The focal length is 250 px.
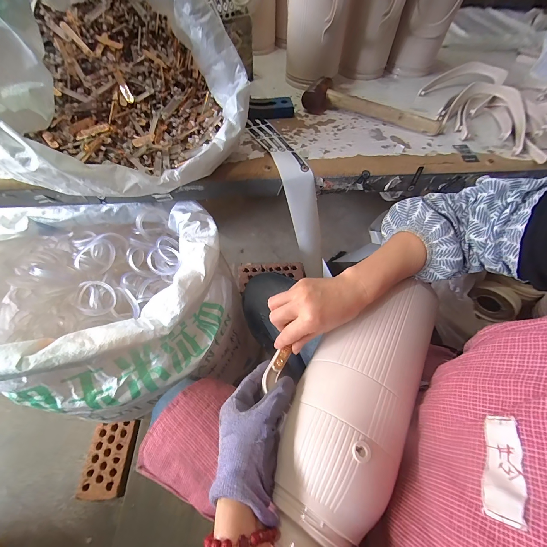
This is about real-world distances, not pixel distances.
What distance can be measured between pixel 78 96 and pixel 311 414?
589 mm

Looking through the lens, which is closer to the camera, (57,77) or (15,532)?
(57,77)

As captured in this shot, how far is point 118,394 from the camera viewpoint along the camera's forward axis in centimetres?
36.9

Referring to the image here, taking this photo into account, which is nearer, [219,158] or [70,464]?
[219,158]

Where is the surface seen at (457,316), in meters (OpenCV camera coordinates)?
(0.378, 0.089, 0.522)

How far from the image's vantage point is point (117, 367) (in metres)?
0.372

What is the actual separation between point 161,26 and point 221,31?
0.189 meters

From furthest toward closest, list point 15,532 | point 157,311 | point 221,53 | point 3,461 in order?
1. point 3,461
2. point 15,532
3. point 221,53
4. point 157,311

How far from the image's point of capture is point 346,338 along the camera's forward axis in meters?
0.309

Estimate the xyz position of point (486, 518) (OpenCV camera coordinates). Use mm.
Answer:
(140, 161, 167)

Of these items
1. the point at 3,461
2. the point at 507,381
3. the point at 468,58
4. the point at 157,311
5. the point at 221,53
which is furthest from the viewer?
the point at 468,58

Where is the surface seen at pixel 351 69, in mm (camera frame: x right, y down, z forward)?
(210, -553, 689)

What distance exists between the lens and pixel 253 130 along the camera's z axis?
21.22 inches

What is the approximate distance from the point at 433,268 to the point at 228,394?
0.336 m

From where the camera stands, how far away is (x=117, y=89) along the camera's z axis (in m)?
0.441

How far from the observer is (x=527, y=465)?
6.42 inches

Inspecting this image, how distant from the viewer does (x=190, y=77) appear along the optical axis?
500mm

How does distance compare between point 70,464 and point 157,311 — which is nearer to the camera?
point 157,311

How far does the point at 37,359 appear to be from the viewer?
0.296m

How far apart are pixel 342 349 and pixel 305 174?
31.8cm

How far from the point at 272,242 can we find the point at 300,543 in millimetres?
1142

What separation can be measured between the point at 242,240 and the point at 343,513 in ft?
3.747

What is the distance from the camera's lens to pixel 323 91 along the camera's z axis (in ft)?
1.843
